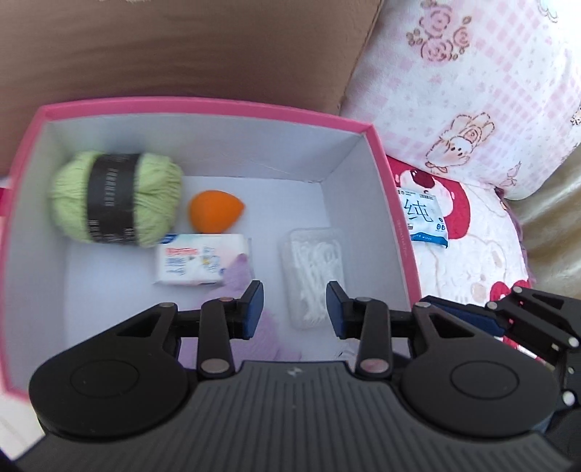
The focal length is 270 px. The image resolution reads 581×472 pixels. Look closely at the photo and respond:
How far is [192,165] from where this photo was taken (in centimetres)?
24.3

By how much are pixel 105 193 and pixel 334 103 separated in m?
0.240

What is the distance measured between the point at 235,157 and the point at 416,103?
226 millimetres

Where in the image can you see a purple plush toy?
(264, 342)

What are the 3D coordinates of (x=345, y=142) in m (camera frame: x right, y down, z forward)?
(0.049, -0.075, 0.241)

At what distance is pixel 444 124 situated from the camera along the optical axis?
0.314 metres

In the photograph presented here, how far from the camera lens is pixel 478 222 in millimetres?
400

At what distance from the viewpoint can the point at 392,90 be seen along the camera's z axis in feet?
0.899

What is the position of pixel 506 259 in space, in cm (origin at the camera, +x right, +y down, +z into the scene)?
(40.4, 6.7, 39.2)

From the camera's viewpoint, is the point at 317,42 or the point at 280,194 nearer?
the point at 317,42

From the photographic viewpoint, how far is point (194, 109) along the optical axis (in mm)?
178

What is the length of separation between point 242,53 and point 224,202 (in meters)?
0.129

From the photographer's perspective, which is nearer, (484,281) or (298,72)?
(298,72)

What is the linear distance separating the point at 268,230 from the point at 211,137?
0.107 meters

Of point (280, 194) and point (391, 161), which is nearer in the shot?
point (280, 194)

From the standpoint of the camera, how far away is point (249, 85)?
0.209 m

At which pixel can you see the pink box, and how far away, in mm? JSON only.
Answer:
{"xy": [203, 105], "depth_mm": 177}

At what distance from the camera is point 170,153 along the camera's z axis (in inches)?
8.54

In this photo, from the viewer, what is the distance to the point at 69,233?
6.45 inches
